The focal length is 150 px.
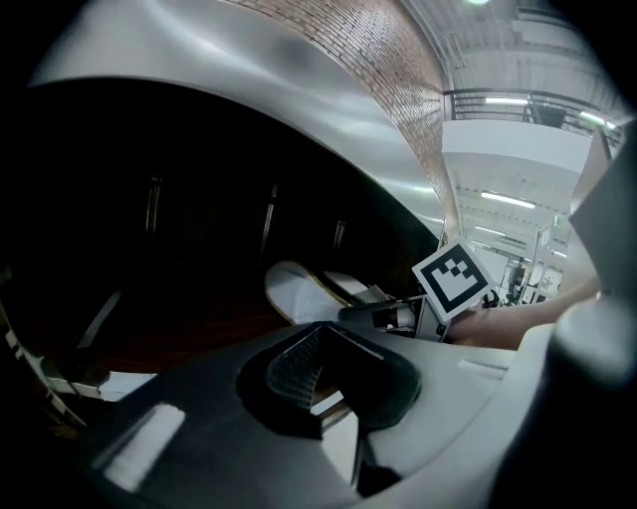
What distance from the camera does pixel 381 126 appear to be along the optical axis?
0.367ft

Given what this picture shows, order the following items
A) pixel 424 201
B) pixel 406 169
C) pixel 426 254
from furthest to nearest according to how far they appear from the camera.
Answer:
1. pixel 426 254
2. pixel 424 201
3. pixel 406 169

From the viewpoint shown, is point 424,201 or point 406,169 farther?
point 424,201

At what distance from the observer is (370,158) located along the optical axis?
0.115 meters

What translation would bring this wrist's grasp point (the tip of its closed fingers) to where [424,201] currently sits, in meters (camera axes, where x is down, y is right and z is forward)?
(-0.140, 0.173, 0.109)

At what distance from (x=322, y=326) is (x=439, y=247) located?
0.480 meters

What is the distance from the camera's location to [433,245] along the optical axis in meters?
0.407

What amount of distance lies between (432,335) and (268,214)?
1.702 ft

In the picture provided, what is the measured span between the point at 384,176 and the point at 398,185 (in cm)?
3.4

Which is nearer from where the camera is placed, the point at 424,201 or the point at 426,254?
the point at 424,201

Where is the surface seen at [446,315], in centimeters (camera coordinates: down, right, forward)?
(5.6, 11.2, 10.3)

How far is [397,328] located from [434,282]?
70mm

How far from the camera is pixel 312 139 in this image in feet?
0.274

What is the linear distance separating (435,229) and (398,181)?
266mm

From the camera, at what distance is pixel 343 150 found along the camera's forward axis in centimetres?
9.7

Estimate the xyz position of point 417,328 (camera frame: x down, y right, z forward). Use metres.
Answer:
(0.079, 0.102, 0.129)

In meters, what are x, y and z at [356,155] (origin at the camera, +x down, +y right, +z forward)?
(-0.077, 0.030, 0.106)

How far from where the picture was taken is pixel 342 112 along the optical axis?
0.282ft

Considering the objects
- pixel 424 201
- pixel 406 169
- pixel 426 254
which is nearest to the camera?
pixel 406 169

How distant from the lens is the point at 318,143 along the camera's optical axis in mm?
87

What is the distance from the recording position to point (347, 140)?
97mm

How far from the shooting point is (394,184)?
14.8 centimetres

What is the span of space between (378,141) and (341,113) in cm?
4.8

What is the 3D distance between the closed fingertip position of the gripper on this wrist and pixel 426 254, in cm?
46.9
